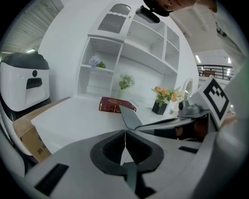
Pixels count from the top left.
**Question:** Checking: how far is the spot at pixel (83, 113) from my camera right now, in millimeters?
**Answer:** I'd say 252 mm.

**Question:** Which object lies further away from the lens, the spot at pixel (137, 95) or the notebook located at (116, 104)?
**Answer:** The spot at pixel (137, 95), by depth.

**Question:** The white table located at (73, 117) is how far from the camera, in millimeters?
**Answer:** Around 199 mm.

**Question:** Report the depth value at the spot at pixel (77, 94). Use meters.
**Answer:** That's 0.412 m.

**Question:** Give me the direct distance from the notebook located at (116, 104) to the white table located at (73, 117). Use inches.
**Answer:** They're about 8.7 in apart.

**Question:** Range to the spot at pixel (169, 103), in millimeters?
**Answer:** The depth is 660 mm.

